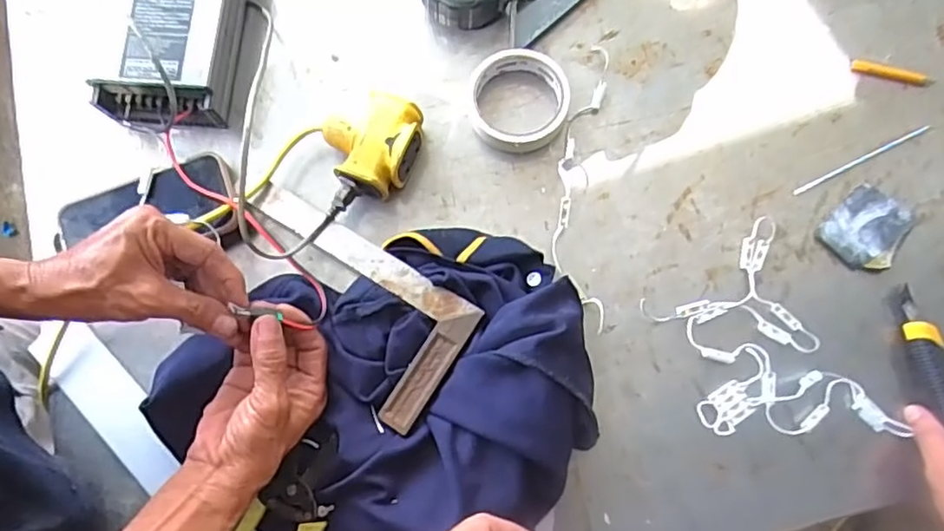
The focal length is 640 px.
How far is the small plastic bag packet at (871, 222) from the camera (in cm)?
54.8
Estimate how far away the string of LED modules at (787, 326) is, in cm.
52.0
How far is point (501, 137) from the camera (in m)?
0.565
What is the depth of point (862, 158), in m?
0.563
